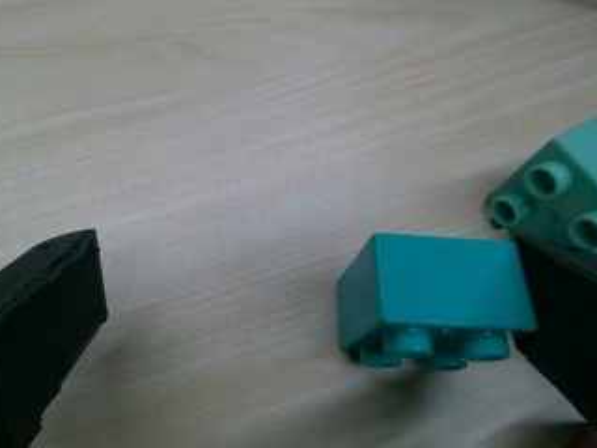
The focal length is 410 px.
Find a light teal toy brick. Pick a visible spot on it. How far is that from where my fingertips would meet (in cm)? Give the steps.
Where the fingertips would meet: at (297, 251), depth ≈ 11.4 cm
Light teal toy brick: at (435, 303), depth ≈ 8.3 cm
Forward = object depth - fingertip depth = 8.3 - 11.4 = -3.1 cm
Right of the fingertips ≈ 2.6 cm
Down from the fingertips ≈ 0.9 cm
Distance = √(forward² + right² + down²) = √((-3.1)² + 2.6² + 0.9²) = 4.1 cm
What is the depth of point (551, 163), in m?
0.10
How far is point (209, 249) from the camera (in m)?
0.12
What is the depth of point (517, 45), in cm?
16.4
